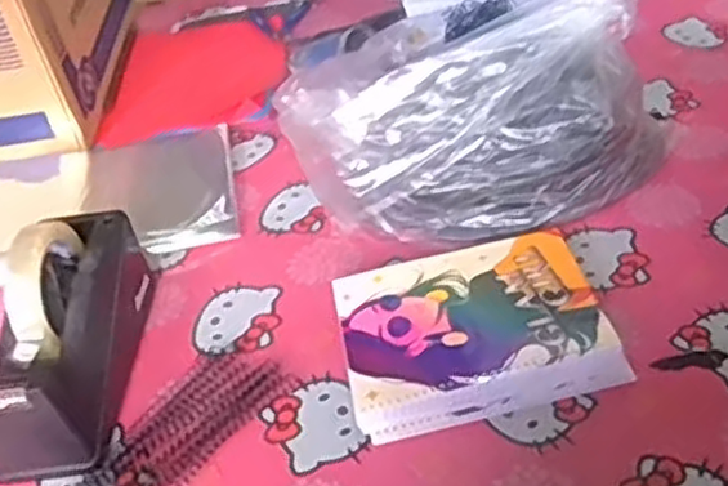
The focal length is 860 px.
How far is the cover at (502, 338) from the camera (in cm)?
67.1
